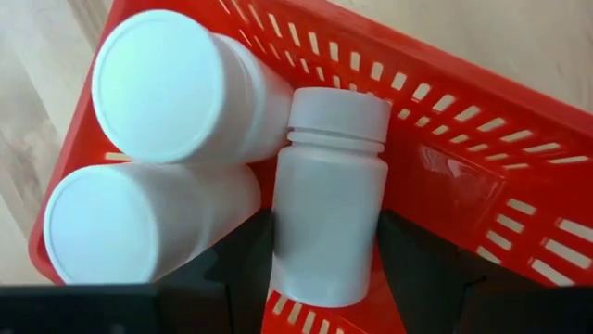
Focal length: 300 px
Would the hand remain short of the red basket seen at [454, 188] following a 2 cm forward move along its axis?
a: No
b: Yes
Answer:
b
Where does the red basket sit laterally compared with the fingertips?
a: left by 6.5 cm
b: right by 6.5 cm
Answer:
b
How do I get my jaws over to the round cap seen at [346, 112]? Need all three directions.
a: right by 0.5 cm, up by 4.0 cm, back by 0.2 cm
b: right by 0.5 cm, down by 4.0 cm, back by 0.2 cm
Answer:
a
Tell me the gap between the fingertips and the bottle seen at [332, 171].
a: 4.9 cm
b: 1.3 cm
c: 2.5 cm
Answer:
c
